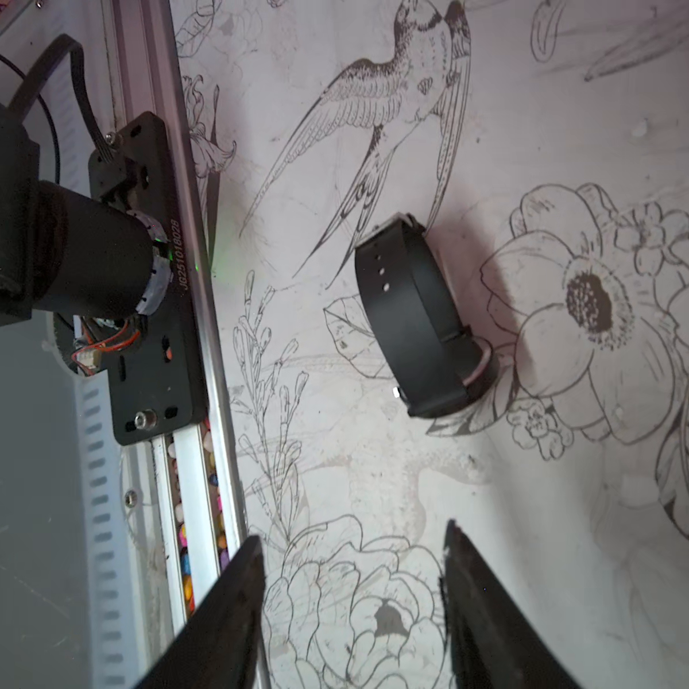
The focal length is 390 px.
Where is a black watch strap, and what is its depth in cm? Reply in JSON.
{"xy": [441, 362], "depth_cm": 12.8}
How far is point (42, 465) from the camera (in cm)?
28.3
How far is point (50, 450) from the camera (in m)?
0.281
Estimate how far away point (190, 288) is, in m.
0.241
